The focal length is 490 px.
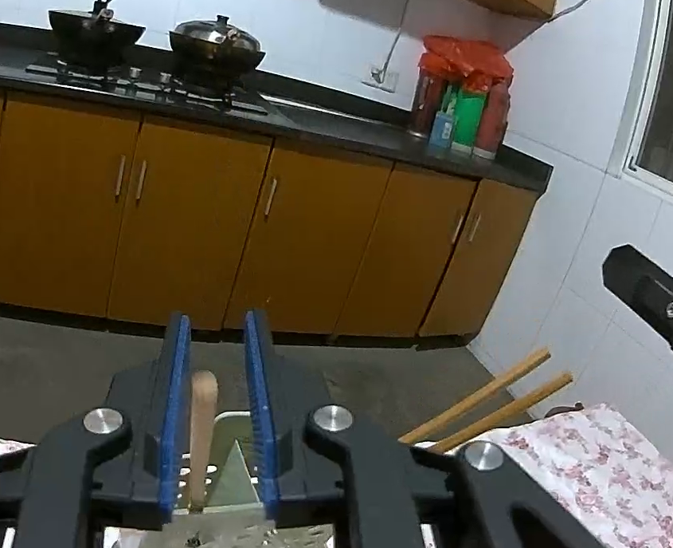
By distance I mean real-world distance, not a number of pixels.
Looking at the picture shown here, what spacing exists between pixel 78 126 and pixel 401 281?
123.5 cm

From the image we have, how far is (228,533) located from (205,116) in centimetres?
121.2

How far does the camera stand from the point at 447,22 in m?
2.051

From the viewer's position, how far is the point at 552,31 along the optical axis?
1857 mm

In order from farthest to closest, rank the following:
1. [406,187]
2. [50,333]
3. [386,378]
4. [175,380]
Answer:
1. [386,378]
2. [406,187]
3. [50,333]
4. [175,380]

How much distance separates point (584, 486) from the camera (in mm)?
551

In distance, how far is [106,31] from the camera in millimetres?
1167

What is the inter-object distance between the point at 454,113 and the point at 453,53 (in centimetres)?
26.4

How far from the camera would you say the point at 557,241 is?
187.1 centimetres

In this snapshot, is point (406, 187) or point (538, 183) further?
point (538, 183)

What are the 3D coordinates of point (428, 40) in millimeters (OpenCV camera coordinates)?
(461, -1016, 2020)

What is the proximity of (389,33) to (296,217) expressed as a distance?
1.023m

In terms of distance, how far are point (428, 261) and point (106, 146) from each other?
1204mm

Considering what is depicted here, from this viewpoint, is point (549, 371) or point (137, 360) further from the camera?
point (549, 371)

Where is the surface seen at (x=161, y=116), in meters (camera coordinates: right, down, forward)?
(-0.464, -0.423, 1.211)

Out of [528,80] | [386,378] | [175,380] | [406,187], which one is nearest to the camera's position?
[175,380]

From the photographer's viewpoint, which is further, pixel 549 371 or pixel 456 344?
pixel 456 344

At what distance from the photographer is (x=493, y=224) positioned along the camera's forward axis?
1.906 m

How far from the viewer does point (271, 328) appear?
5.619ft

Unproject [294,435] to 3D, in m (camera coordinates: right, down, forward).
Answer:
(-0.006, 0.026, 0.075)

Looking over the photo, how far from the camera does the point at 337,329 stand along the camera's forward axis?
6.022ft

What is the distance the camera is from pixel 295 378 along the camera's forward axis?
9.0 centimetres

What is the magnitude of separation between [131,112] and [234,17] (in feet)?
2.498
